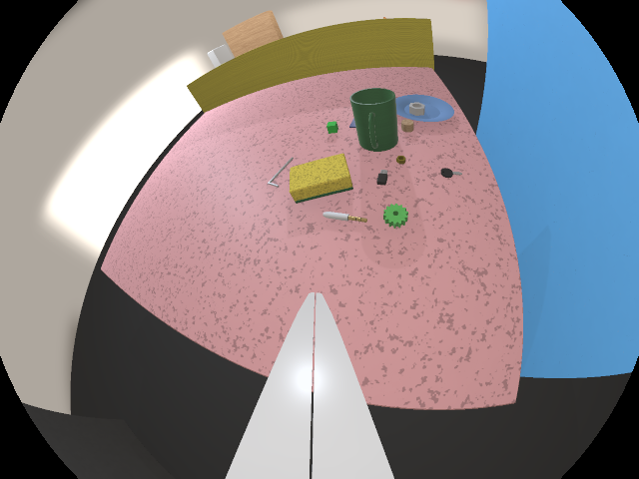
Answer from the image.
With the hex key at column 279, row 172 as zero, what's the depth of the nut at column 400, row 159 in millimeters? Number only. -72
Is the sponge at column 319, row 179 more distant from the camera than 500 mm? no
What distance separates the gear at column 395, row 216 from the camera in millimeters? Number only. 296
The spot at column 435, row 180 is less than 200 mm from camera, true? no
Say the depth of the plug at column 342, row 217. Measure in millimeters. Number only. 324
